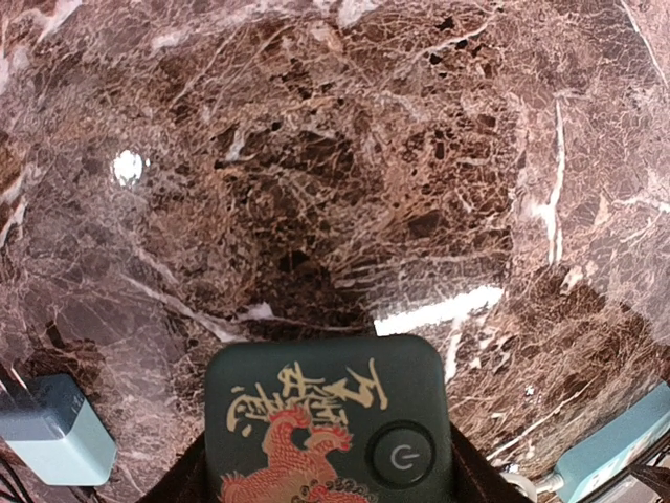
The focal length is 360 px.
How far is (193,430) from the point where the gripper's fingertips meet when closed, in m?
0.07

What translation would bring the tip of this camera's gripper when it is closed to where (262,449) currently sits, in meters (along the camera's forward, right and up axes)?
(-0.030, -0.015, 0.016)

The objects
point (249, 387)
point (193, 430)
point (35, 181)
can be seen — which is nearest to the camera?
point (249, 387)

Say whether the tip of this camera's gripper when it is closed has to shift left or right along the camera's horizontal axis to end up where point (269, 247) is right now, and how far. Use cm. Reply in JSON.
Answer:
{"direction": "left", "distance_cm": 2.0}

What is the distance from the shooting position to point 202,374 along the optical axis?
0.411 ft

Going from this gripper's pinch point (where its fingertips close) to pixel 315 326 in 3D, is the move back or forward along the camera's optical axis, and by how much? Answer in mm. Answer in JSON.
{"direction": "forward", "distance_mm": 34}

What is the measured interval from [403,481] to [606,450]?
0.888 ft

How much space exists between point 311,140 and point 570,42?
0.12 m

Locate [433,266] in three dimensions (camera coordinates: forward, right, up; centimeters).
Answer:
(12.8, 4.0, -0.5)

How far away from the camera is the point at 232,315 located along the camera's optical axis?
4.71 inches

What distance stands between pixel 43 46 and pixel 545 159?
188 mm

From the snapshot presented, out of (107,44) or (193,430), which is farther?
(193,430)

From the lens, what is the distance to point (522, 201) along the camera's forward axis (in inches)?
4.98

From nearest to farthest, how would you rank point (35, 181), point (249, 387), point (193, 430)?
point (249, 387), point (35, 181), point (193, 430)

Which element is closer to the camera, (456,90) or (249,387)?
(249,387)

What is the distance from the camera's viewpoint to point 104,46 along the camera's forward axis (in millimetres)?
83

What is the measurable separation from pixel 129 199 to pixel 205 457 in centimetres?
7.8

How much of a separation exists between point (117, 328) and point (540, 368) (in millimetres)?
199

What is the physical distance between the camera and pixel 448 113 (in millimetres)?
110

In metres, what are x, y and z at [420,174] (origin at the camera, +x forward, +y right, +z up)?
(0.115, 0.031, 0.026)

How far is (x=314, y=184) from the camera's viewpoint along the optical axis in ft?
0.36

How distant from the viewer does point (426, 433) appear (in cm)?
6.4

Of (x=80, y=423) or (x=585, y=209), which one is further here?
(x=585, y=209)

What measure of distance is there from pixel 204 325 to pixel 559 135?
15.6cm

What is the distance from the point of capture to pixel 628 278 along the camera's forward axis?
0.518 ft

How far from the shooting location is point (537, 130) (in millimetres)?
118

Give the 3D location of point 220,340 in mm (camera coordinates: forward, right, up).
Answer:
(122, -38, -31)
